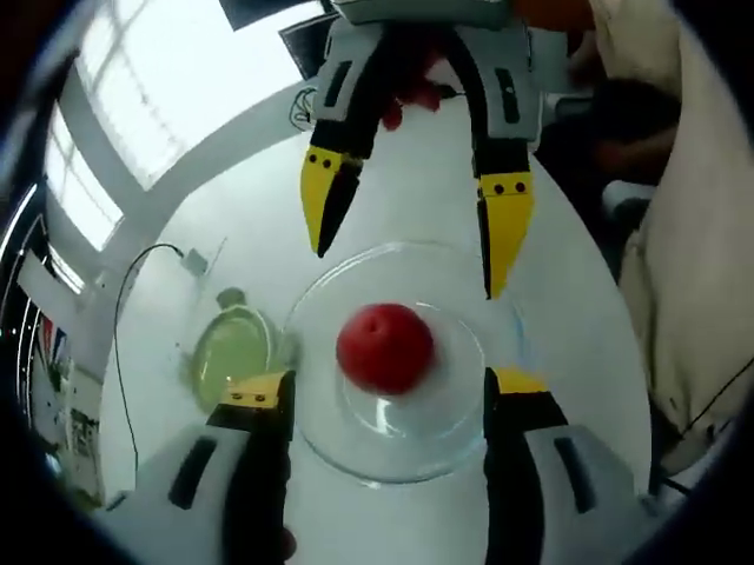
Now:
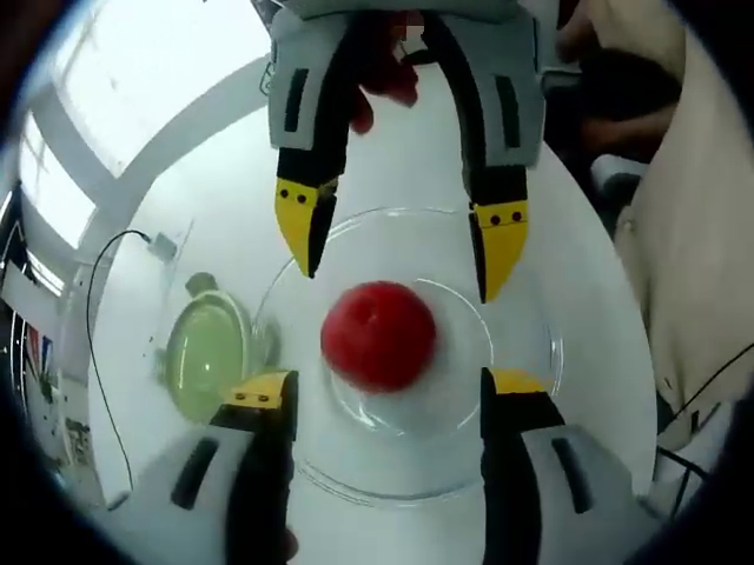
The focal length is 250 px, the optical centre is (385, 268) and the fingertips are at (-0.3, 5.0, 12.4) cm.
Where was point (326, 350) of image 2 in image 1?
[339, 358]
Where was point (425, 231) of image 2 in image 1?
[432, 262]
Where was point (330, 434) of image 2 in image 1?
[341, 432]
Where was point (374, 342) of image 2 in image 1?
[378, 350]
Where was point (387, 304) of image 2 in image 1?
[390, 320]
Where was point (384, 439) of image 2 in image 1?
[386, 438]
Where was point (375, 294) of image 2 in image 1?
[382, 310]
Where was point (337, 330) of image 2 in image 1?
[348, 338]
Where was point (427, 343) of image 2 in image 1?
[425, 353]
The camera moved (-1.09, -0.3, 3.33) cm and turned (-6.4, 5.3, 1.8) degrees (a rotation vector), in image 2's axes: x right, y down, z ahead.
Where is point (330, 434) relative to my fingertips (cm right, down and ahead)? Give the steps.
Match in image 1: (341, 432)
Lens distortion: large, but it has little effect on this depth
With the camera's turn undone = (341, 432) rotated by (6.4, -5.3, -1.8) degrees = (325, 399)
Shift in y = 399 - 434 = -35 px
Pixels from centre = 399 - 268 = 131 px
Depth = (focal length × move down - pixels from centre × move ahead) / shift = (250 × (-0.3) - 131 × 3.33) / (-35) = (-75 - 436.23) / (-35) = -511.23 / (-35) = 14.6 cm
Right of the camera ≈ -3.9 cm
Down from the camera ≈ 11.9 cm
Offset = (right, down, depth) - fingertips = (-3.9, 11.9, 14.6) - (-0.3, 5.0, 12.4) = (-3.6, 6.9, 2.2) cm
Between the fingers? no
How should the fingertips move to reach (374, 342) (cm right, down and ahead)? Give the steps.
Match in image 1: (378, 350)
Lens distortion: small
With the camera's turn undone = (378, 350) rotated by (6.4, -5.3, -1.8) degrees = (357, 321)
Shift in y = 321 - 342 = -21 px
Pixels from centre = 321 - 268 = 53 px
Depth = (focal length × move down - pixels from centre × move ahead) / shift = (250 × (-0.3) - 53 × 3.33) / (-21) = (-75 - 176.49) / (-21) = -251.49 / (-21) = 12.0 cm
Right of the camera = (x - centre x) × depth / focal length = (374 - 385) × 12.0 / 250 = -0.5 cm
Down from the camera = (y - centre y) × depth / focal length = (342 - 268) × 12.0 / 250 = 3.6 cm
Offset = (right, down, depth) - fingertips = (-0.5, 3.6, 12.0) - (-0.3, 5.0, 12.4) = (-0.2, -1.4, -0.4) cm
Between the fingers? maybe
